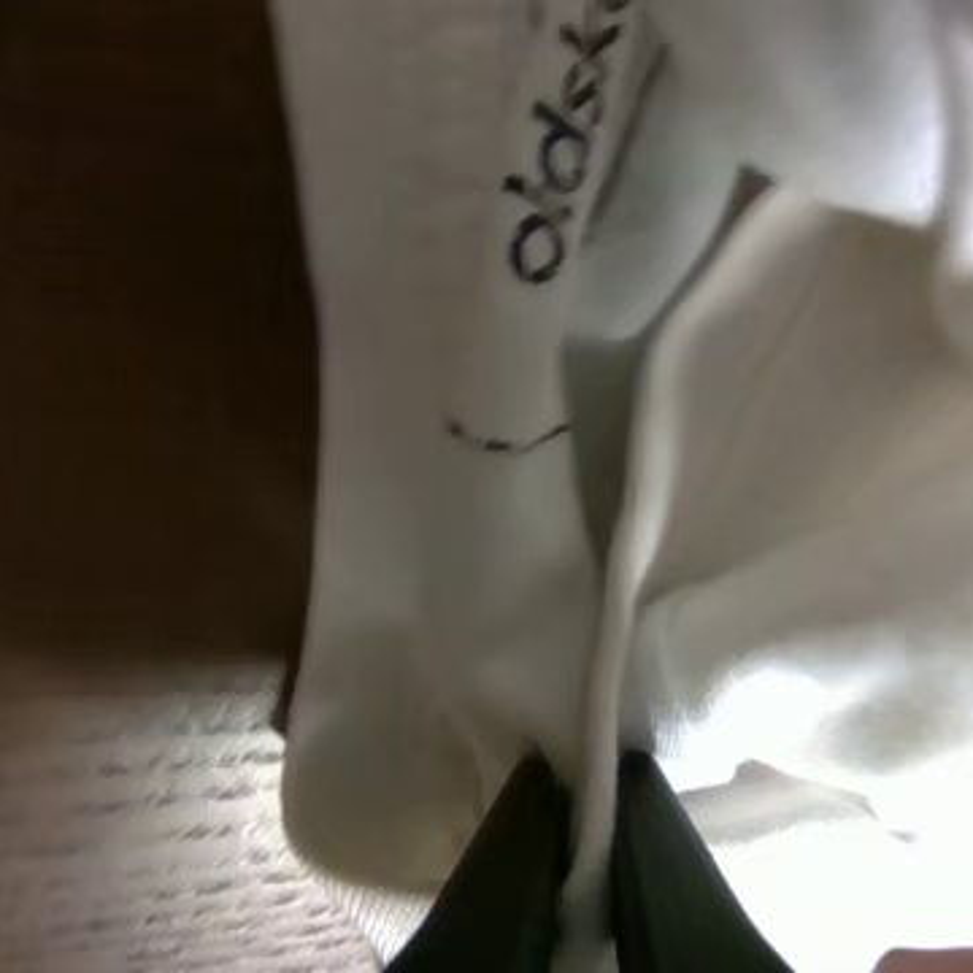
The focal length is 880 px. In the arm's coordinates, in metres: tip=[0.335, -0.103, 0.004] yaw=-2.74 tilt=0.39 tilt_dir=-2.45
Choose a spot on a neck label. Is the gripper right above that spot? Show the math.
Neck label: pixel (574, 163)
Spot straight below the gripper: (514, 723)
Error right in the image ≈ 0.005 m
Error up in the image ≈ 0.065 m
Image right, in the arm's axes = (cos(yaw), sin(yaw)) = (cos(-2.74), sin(-2.74)) = (-0.920, -0.391)
Image up, in the arm's axes = (-sin(yaw), cos(yaw)) = (0.391, -0.920)
Move = error right · image right + error up · image up = 0.005 · (-0.920, -0.391) + 0.065 · (0.391, -0.920) = (0.021, -0.062) m
Target = tip + move = (0.335, -0.103) + (0.021, -0.062) = (0.356, -0.165) m
Length of the move = √(0.021² + (-0.062)²) = 0.065 m
Lined up (within 0.02 m)? 0.065 ≥ 0.02, so no
